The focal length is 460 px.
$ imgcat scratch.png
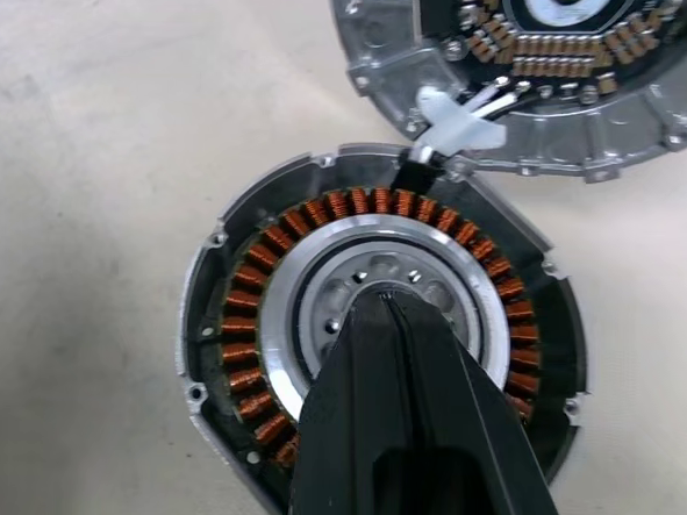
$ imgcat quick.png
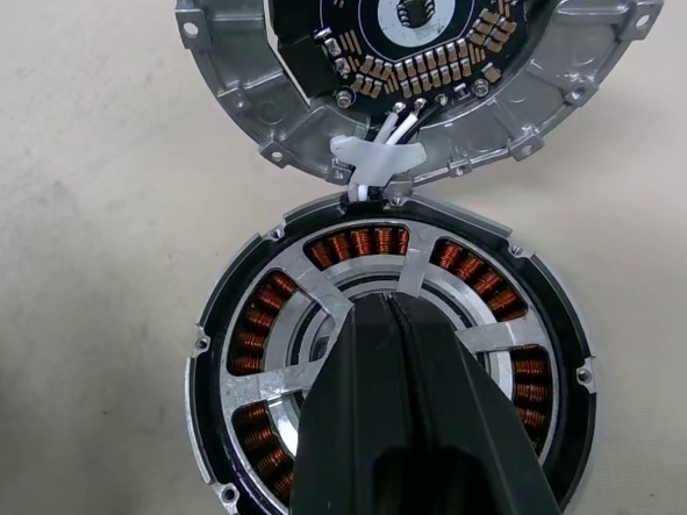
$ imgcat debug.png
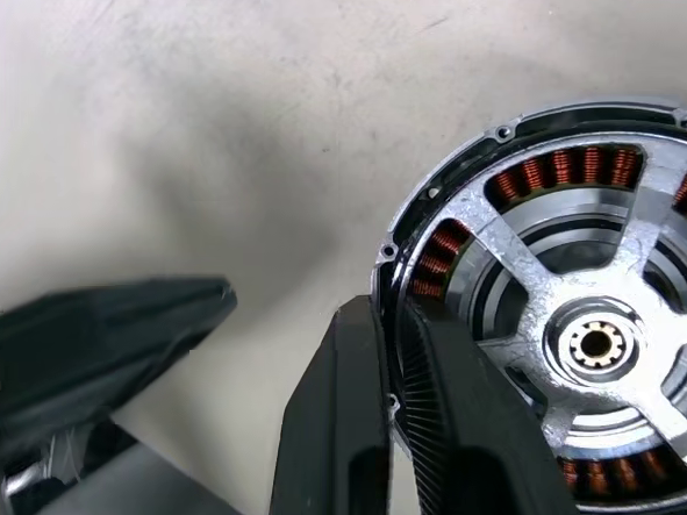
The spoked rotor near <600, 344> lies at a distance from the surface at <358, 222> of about 3.1 inches.
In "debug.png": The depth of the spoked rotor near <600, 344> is 3.4 inches.
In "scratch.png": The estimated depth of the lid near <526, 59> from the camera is 4.0 inches.
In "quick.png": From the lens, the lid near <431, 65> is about 4.1 inches away.
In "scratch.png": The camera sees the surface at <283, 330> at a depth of 4.1 inches.
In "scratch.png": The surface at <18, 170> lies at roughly 5.1 inches from the camera.
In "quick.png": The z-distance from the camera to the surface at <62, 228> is 6.3 inches.
